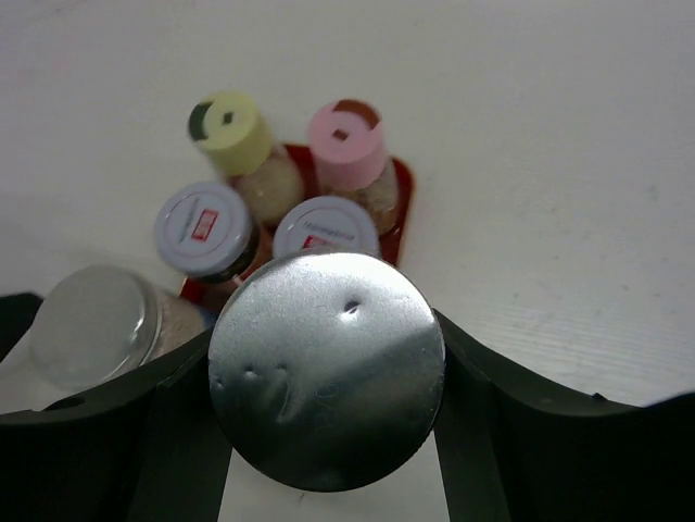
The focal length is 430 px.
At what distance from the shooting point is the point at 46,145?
0.439 meters

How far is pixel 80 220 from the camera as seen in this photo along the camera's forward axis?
400 millimetres

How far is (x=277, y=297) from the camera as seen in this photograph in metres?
0.101

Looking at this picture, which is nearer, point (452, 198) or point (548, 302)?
point (548, 302)

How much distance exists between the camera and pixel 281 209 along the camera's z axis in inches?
13.52

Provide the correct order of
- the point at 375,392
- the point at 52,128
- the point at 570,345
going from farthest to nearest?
the point at 52,128
the point at 570,345
the point at 375,392

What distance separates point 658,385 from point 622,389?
0.024m

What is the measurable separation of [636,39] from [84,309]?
0.482m

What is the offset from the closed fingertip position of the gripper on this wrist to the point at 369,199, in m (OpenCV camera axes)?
(0.019, -0.064, 0.147)

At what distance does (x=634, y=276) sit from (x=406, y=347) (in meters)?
0.291

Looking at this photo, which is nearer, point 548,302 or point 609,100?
point 548,302

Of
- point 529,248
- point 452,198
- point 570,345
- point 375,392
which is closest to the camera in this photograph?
point 375,392

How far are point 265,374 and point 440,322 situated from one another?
5.4 cm

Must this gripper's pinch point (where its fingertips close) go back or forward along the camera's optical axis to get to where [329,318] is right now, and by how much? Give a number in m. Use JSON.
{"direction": "back", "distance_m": 0.049}

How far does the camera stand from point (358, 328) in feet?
0.329

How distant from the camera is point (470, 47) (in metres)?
0.404

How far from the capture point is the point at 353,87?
40.7 centimetres

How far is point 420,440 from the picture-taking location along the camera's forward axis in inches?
3.83

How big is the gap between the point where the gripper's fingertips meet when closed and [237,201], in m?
0.147

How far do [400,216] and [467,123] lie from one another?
11.2 centimetres

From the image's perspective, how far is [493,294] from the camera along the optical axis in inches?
12.73

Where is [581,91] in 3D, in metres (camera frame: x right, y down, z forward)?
(0.204, -0.152, 0.372)

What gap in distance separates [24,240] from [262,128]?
28.7cm

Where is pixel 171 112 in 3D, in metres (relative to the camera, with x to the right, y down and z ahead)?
(-0.180, -0.154, 0.429)

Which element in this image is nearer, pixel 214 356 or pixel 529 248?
pixel 214 356

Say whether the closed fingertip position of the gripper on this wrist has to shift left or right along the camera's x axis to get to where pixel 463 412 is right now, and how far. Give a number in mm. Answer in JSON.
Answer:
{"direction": "right", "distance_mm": 30}

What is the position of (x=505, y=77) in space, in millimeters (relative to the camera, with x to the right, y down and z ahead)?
(143, -171, 388)
